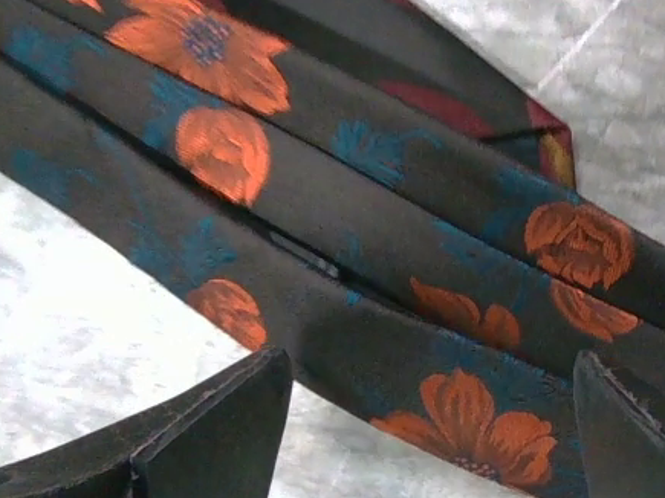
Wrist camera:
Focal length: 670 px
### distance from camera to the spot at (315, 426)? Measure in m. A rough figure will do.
It's 0.18 m away.

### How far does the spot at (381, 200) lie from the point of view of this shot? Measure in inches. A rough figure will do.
Depth: 6 in.

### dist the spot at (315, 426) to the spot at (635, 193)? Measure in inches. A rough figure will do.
About 4 in apart.

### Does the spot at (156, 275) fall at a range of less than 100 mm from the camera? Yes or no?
No.

